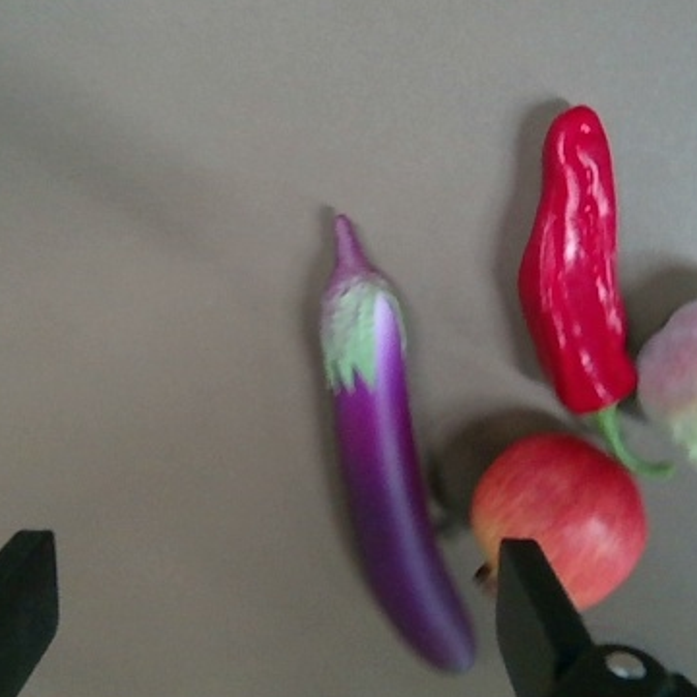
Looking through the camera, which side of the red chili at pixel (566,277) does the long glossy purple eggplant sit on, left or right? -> left
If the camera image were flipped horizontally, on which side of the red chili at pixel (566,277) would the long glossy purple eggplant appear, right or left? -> right
